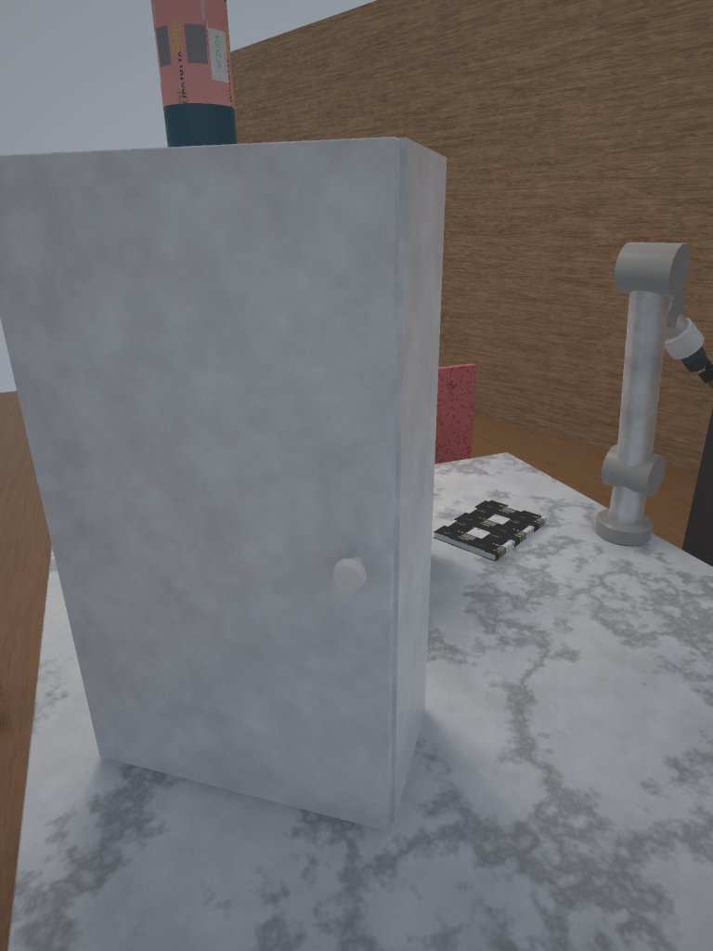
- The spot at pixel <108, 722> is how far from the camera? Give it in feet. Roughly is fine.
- 2 ft
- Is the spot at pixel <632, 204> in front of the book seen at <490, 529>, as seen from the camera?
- no
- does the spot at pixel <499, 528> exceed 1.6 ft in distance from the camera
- yes
